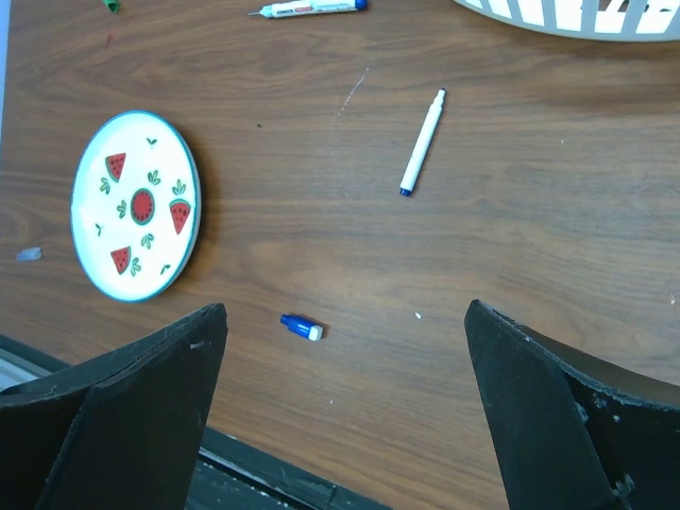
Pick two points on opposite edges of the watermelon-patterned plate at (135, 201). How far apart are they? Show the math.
Actual size ≈ 20.3 cm
Edges: (136, 112), (136, 300)
Size in pixels = 300 − 112 = 188 px
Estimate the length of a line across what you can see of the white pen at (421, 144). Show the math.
Actual size ≈ 8.5 cm
Edges: (403, 194), (443, 88)
Size in pixels = √((443 − 403)² + (194 − 88)²) = 113 px
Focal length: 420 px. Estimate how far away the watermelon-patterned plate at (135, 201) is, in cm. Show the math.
Distance from the camera = focal length × actual size / size in pixels = 420 × 20.3 / 188 = 45.4 cm
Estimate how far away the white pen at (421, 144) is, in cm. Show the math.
Distance from the camera = focal length × actual size / size in pixels = 420 × 8.5 / 113 = 31.6 cm
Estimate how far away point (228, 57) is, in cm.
41.4
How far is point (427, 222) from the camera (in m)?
0.325
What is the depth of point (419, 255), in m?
0.329
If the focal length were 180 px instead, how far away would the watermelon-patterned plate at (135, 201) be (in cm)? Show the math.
Distance from the camera = focal length × actual size / size in pixels = 180 × 20.3 / 188 = 19.4 cm
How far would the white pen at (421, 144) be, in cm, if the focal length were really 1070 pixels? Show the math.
Distance from the camera = focal length × actual size / size in pixels = 1070 × 8.5 / 113 = 80.5 cm
